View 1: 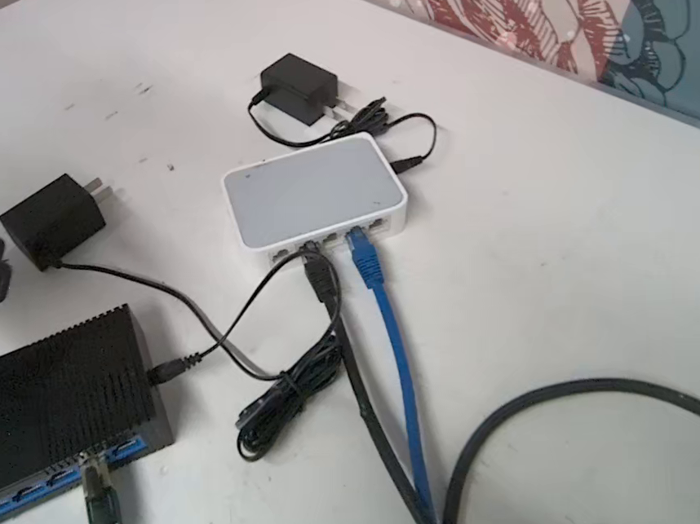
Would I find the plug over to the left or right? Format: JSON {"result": "left"}
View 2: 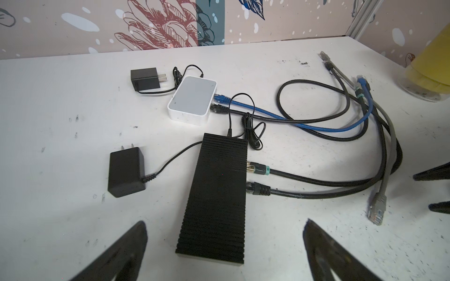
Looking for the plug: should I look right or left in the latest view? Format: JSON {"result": "left"}
